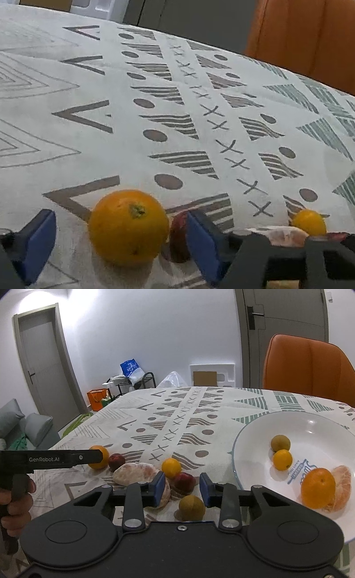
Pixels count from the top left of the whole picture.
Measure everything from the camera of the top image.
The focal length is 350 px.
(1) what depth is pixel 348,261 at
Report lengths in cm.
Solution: I'd estimate 8.5 cm.
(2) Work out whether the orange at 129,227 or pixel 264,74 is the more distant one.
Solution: Pixel 264,74 is farther.
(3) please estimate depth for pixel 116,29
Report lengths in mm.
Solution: 401 mm, roughly.
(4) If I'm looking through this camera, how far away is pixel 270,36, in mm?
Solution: It's about 638 mm away.
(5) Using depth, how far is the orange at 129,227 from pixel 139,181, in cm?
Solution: Roughly 5.9 cm in a straight line.
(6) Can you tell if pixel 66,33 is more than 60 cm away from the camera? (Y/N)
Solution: N
